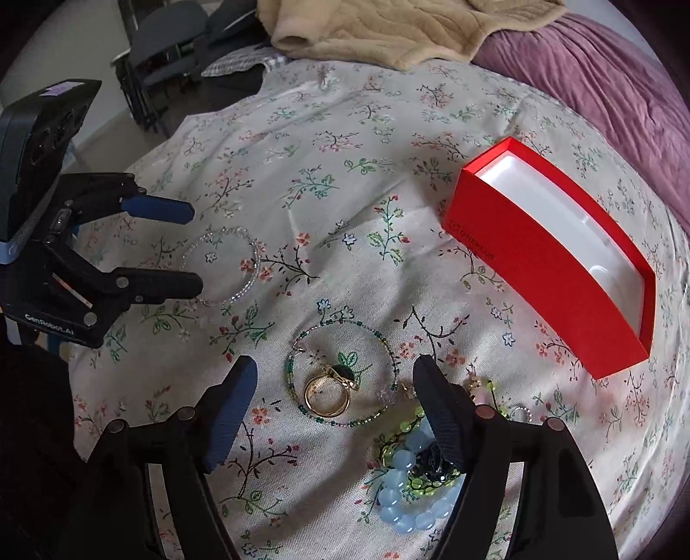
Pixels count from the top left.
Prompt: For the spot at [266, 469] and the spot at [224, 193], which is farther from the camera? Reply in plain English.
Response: Between the spot at [266, 469] and the spot at [224, 193], the more distant from the lens is the spot at [224, 193].

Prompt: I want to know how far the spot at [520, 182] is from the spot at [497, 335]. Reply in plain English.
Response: The real-world distance between the spot at [520, 182] and the spot at [497, 335] is approximately 12.6 centimetres.

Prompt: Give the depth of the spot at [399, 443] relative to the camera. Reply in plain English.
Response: The distance between the lens and the spot at [399, 443] is 11.5 centimetres.

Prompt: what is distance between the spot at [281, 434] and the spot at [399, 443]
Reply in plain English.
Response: The distance from the spot at [281, 434] to the spot at [399, 443] is 6.2 centimetres.

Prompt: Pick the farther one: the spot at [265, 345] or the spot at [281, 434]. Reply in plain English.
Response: Out of the spot at [265, 345] and the spot at [281, 434], the one further from the camera is the spot at [265, 345].

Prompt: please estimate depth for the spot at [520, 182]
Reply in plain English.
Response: The spot at [520, 182] lies at roughly 16.1 centimetres from the camera.

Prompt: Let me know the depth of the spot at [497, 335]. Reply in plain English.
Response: The spot at [497, 335] appears at a camera distance of 14.0 centimetres.

